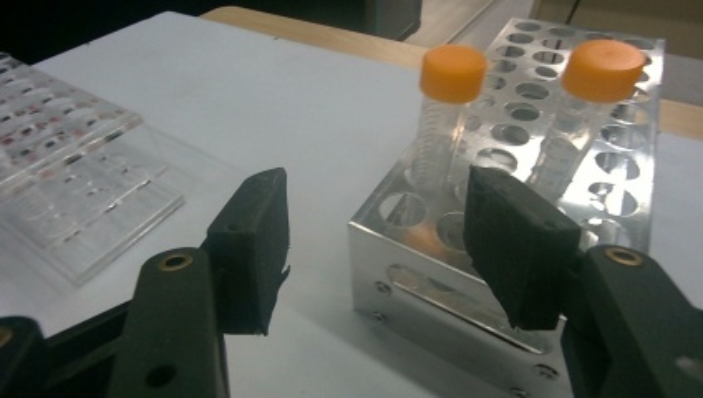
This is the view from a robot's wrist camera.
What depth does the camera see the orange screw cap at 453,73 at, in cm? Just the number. 11.3
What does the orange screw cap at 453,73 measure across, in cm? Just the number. 2.0
